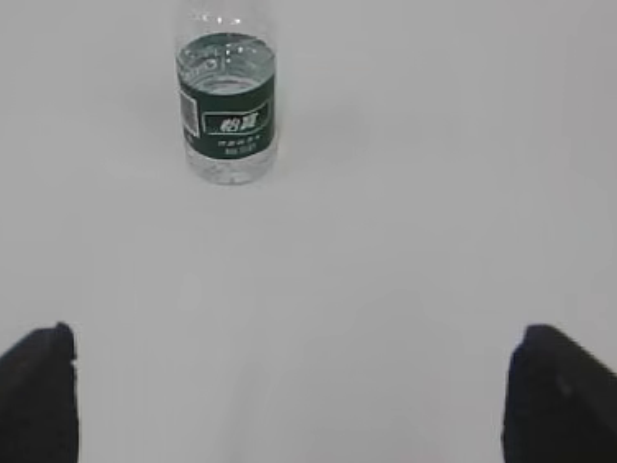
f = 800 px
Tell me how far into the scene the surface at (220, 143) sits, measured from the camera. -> That's 19.4 in.
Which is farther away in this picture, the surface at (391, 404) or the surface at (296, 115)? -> The surface at (296, 115) is farther.
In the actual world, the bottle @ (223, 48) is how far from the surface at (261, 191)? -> Looks like 4.2 in.
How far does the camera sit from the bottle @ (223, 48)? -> I'd say 17.7 in.
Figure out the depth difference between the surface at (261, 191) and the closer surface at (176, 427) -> Around 4.2 in, I think.
